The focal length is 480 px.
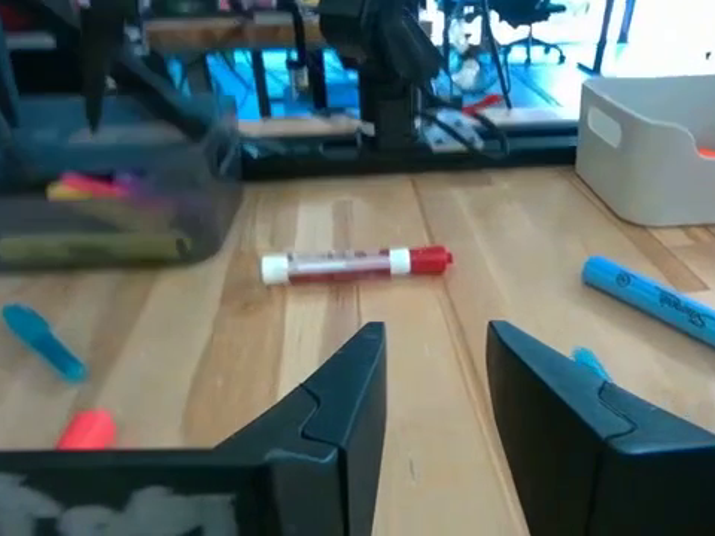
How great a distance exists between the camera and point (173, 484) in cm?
3.7

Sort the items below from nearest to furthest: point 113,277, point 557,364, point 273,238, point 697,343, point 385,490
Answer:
point 557,364, point 385,490, point 697,343, point 113,277, point 273,238

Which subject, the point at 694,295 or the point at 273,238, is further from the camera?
the point at 273,238

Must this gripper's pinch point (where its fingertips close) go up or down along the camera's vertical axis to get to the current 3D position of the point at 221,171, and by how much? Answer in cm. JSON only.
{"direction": "up", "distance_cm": 8.4}

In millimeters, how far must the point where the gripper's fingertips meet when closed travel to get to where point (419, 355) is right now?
152

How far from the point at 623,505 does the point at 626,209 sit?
0.35 m

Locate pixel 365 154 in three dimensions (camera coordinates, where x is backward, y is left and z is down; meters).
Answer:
(-0.444, -0.009, -0.104)

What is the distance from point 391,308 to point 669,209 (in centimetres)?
22.4

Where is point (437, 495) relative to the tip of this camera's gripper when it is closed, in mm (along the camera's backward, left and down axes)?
(-84, -12, 73)

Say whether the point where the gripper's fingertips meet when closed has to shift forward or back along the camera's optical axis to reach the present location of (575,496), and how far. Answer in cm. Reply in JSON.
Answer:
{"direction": "back", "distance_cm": 4.3}

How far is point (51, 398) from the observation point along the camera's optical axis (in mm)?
250

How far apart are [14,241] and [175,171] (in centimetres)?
11.6

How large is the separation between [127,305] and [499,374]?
27.3 centimetres

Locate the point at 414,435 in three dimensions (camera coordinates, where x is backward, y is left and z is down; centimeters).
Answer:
(-21.6, -2.6, 7.5)

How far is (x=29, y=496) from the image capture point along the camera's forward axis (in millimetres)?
38

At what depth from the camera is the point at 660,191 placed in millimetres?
329

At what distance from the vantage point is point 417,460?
0.20m

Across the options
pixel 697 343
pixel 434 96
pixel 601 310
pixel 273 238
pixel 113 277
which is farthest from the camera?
pixel 434 96

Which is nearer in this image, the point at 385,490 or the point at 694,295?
the point at 385,490

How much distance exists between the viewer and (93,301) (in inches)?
12.42

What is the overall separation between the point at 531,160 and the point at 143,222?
0.33 metres

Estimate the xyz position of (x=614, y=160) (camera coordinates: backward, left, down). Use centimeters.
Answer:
(-35.5, -19.8, -8.3)

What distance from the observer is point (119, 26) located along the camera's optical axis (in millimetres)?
287

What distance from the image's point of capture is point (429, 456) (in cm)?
20.6

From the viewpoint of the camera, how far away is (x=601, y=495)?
5.8 cm

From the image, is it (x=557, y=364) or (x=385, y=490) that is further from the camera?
(x=385, y=490)

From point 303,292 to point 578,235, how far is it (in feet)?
0.67
